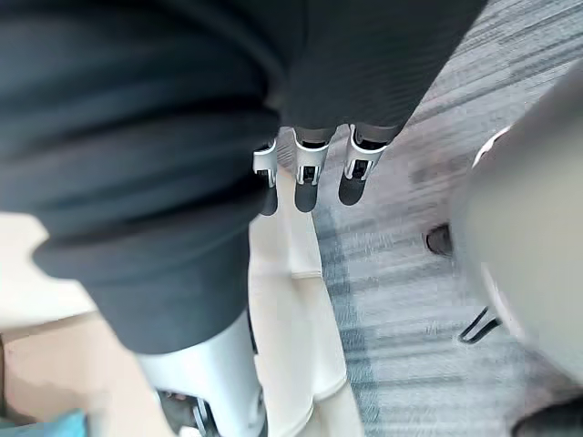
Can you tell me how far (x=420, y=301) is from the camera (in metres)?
0.585

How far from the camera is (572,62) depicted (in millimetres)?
501

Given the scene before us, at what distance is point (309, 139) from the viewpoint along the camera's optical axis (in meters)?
0.131

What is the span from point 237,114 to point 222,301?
40 mm

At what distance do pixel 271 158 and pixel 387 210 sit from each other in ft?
1.802

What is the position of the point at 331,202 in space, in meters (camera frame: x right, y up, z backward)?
(0.117, 0.069, -0.690)

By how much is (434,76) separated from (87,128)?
8.1 cm

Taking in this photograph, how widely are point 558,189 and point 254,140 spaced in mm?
137

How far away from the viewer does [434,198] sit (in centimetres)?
58.8

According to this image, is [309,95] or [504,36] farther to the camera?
[504,36]

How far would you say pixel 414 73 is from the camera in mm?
66

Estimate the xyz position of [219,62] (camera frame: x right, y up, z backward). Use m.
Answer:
(-0.010, 0.026, -0.043)

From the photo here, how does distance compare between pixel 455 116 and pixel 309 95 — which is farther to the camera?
pixel 455 116

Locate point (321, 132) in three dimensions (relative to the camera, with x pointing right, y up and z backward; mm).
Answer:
(17, 44, -124)

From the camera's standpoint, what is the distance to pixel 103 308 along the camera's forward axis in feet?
0.189

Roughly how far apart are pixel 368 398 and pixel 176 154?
2.336ft

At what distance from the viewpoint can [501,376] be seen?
519mm

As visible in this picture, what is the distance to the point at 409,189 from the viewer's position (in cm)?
61.2

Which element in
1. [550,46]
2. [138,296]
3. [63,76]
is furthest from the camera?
[550,46]

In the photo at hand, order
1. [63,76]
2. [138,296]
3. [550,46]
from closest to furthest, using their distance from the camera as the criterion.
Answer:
[63,76], [138,296], [550,46]

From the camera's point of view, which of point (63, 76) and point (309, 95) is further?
point (309, 95)

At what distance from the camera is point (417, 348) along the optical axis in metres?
0.581

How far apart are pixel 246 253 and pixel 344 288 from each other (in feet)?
2.031
